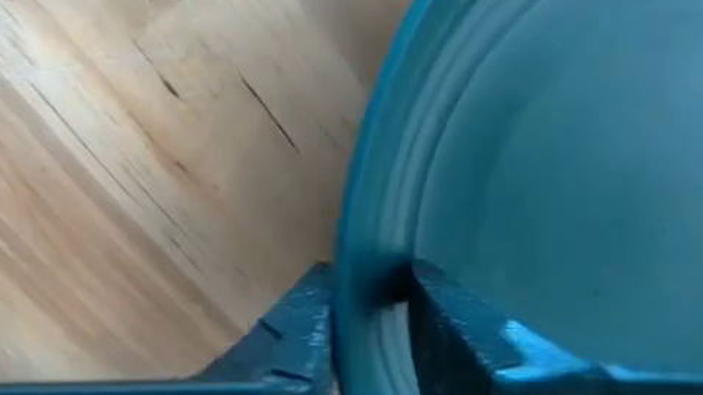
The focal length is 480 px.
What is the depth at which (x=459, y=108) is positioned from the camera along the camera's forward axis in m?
0.108

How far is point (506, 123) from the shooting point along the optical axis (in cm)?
11.3

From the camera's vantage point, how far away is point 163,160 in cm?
10.2

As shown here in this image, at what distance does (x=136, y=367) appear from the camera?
109mm

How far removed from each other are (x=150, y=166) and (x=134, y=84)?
0.057 ft

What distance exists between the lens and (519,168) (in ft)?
0.386

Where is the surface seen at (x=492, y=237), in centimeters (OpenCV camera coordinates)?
(3.5, 1.0, 12.0)

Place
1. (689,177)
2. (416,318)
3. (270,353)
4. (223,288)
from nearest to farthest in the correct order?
(270,353) < (416,318) < (223,288) < (689,177)

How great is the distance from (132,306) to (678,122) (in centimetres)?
14.3

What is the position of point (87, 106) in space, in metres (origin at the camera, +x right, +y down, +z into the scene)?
(-0.055, -0.019, 0.096)

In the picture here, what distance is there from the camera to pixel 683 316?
0.143 meters

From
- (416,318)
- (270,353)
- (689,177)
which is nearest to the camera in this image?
(270,353)

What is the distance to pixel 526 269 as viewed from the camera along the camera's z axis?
0.409 feet

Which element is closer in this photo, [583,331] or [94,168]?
[94,168]

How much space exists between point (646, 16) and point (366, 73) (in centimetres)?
6.9

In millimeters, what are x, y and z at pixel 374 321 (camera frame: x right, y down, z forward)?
(5, 26, 100)

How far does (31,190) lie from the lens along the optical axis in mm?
96

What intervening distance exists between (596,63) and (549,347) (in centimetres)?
7.7

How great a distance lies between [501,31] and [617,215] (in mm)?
60

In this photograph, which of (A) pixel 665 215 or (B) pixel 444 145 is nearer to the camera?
(B) pixel 444 145

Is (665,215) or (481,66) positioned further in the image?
(665,215)

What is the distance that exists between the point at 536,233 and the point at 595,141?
2.7 cm

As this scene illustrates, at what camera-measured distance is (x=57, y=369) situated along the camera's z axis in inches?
4.12
